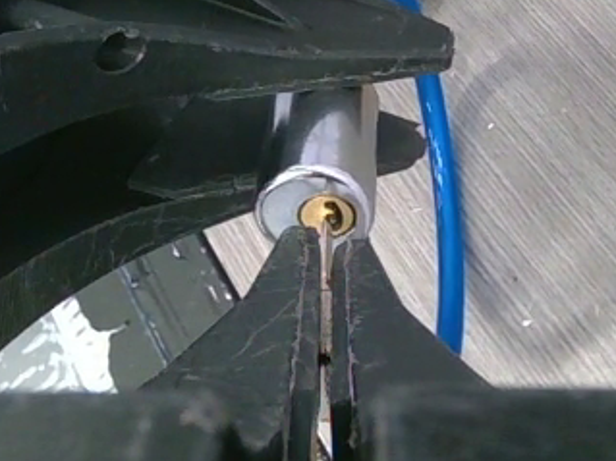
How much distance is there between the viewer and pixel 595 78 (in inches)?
14.66

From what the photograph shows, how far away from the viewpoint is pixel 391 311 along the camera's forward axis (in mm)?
104

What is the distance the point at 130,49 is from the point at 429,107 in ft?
0.784

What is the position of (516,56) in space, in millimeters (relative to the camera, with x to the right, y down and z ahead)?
(101, -84, 394)

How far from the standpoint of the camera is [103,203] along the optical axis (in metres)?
0.184

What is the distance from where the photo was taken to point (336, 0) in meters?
0.190

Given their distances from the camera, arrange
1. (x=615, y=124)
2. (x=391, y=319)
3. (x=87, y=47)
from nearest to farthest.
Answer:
1. (x=391, y=319)
2. (x=87, y=47)
3. (x=615, y=124)

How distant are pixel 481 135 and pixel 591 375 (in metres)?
0.122

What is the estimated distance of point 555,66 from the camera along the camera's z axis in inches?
15.10

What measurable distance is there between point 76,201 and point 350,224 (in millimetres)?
61

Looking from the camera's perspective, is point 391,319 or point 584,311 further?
point 584,311

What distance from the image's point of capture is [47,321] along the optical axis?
0.568 m

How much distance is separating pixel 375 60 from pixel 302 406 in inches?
4.52

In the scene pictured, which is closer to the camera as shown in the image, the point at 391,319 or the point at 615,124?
the point at 391,319

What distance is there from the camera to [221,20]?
0.177 meters

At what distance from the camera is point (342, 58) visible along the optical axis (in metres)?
0.175

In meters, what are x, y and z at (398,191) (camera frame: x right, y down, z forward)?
(0.047, -0.020, 0.428)

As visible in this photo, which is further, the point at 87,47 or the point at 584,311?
the point at 584,311

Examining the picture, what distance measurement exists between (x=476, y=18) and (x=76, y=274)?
28.5cm

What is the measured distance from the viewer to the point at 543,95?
386 millimetres

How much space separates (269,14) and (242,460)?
0.147 m

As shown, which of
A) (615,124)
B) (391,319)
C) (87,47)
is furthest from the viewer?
(615,124)

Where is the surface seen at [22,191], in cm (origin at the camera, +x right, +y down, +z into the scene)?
(-6.2, -0.9, 18.4)
